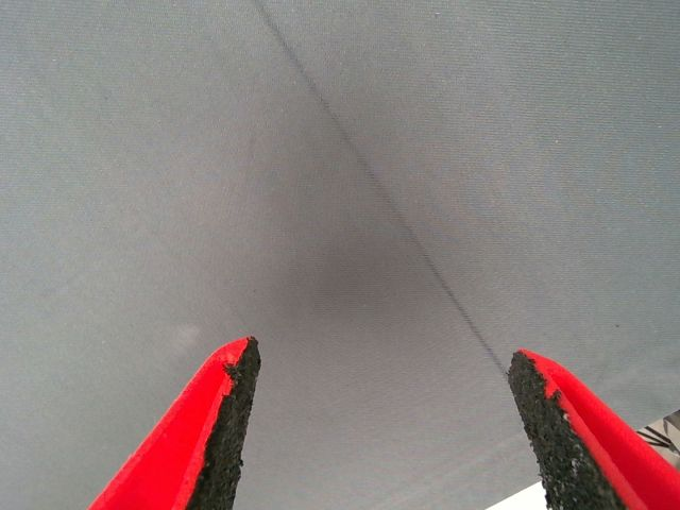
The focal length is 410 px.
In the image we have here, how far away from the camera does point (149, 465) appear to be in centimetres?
6.2

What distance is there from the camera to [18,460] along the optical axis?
0.231 m

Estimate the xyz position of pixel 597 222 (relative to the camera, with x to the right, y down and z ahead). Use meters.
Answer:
(0.128, -0.019, 0.209)

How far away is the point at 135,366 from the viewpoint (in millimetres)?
215

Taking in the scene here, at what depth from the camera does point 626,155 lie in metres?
0.198

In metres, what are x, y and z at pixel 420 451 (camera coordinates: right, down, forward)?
(0.045, 0.118, 0.254)

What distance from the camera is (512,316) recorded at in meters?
0.225

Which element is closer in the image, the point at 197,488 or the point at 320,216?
the point at 197,488

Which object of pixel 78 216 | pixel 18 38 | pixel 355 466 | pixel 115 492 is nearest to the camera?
pixel 115 492

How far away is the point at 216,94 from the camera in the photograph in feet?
0.567

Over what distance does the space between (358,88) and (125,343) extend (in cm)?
16.9

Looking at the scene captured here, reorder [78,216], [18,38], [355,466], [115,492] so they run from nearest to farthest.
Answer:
[115,492], [18,38], [78,216], [355,466]

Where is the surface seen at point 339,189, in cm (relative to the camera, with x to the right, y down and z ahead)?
(-0.3, -3.2, 19.1)

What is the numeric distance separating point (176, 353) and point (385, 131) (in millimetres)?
153

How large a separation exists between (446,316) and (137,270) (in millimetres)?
157

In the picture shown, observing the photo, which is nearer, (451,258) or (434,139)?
(434,139)

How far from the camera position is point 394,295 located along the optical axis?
0.213 meters

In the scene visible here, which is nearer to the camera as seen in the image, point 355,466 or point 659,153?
point 659,153

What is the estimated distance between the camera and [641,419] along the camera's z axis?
26.1 centimetres

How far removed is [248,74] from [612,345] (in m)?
0.243

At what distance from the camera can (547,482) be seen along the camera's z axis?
7.9 cm

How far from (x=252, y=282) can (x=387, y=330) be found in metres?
0.075

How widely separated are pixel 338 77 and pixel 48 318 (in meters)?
0.181
